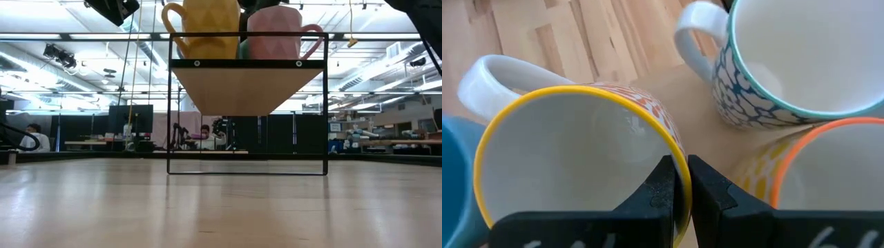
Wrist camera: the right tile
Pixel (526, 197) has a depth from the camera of 4 inches.
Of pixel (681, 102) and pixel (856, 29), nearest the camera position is pixel (856, 29).
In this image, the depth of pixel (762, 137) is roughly 8 inches.
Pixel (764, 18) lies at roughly 5 inches from the camera.
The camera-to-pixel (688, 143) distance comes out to 8 inches.
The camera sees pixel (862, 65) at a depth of 4 inches.
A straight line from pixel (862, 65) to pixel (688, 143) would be 5 inches long.
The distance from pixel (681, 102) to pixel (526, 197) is 6 inches.
